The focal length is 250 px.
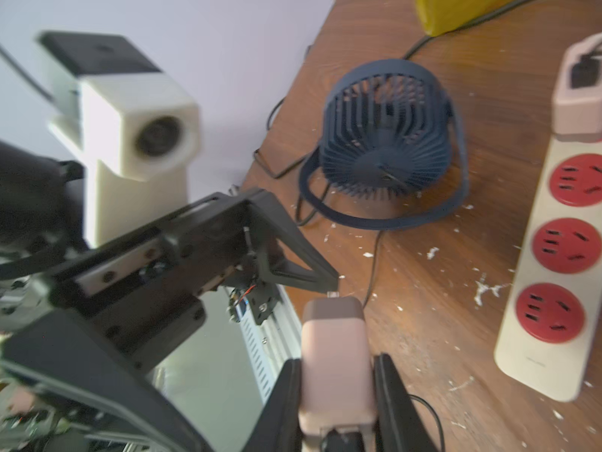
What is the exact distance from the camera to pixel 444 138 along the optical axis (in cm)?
20.5

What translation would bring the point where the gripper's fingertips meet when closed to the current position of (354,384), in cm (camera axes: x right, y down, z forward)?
(0.5, -0.6, -1.8)

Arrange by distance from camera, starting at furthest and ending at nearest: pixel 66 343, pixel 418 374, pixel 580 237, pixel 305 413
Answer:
pixel 418 374 > pixel 580 237 > pixel 66 343 > pixel 305 413

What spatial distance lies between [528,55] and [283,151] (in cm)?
41.5

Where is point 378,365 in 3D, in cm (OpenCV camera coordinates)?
(2.6, 4.3, 8.2)

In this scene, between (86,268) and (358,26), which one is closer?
(86,268)

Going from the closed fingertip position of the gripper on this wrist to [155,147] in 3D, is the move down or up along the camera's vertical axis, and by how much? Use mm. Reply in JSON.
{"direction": "up", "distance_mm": 80}

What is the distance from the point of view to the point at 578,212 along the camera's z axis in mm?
155

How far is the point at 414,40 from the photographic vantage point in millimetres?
331

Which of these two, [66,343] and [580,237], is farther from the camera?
[580,237]

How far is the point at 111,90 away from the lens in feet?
0.307

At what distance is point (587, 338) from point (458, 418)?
0.115m

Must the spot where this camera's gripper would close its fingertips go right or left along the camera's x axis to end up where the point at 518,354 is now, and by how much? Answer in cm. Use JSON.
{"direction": "right", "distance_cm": 14.2}

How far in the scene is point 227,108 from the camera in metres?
0.613

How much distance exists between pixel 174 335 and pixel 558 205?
27.3cm

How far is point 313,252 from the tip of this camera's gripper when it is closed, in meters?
0.067

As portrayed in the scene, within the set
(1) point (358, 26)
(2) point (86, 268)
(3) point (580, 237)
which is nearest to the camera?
(2) point (86, 268)

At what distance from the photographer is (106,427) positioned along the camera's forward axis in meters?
0.111

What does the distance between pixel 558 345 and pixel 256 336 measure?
1.362 feet

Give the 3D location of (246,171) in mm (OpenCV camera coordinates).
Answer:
(-142, -138, 707)

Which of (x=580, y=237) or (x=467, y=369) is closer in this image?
(x=580, y=237)

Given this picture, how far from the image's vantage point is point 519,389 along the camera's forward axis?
172 mm

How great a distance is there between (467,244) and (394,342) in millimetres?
120

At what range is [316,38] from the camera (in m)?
0.565

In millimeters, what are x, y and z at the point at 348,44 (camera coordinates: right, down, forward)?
(90, -308, 455)

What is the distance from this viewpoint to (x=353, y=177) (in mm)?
255
